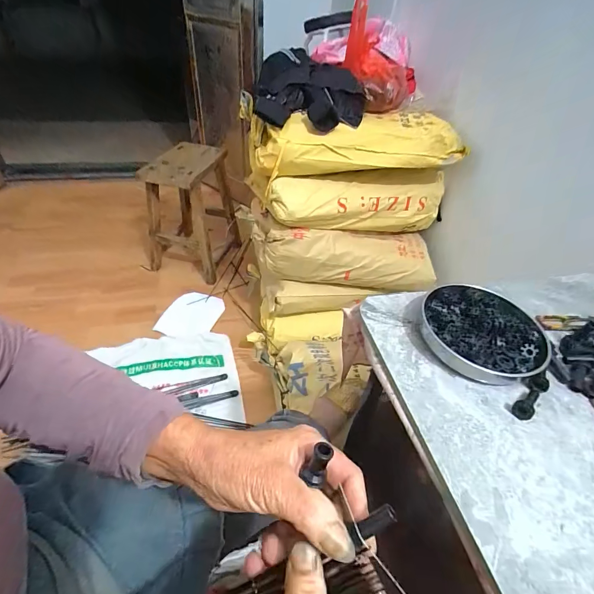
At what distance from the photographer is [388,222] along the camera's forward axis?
116.5 centimetres

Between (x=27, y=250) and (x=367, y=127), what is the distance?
199.7 centimetres

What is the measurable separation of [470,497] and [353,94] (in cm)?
106.4

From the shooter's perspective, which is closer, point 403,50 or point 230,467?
point 230,467

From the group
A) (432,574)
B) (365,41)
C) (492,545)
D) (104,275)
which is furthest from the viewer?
(104,275)

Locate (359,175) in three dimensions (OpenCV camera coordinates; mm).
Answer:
(203, -390, 1089)

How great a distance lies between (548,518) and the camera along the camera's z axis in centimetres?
27.1

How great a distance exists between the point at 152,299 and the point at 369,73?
1.330 meters

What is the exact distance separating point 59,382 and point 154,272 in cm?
156.7

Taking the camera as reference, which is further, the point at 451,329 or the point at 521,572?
the point at 451,329

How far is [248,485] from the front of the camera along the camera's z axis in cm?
21.6

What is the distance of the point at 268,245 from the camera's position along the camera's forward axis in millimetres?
1126

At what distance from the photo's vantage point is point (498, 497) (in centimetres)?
28.1

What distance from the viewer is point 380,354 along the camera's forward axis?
0.389 m

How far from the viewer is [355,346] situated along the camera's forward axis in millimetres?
521

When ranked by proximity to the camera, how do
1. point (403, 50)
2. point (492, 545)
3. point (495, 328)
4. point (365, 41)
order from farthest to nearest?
point (403, 50)
point (365, 41)
point (495, 328)
point (492, 545)

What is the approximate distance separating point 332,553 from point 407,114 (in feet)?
3.920

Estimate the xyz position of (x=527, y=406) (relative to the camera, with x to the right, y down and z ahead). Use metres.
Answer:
(0.229, 0.109, 0.334)

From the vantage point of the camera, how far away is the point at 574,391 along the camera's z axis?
0.368 m

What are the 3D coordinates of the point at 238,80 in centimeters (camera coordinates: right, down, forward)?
(-35.7, -132.8, 207.0)

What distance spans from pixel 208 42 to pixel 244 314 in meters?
1.825

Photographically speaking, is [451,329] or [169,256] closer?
[451,329]

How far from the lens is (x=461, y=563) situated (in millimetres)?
824
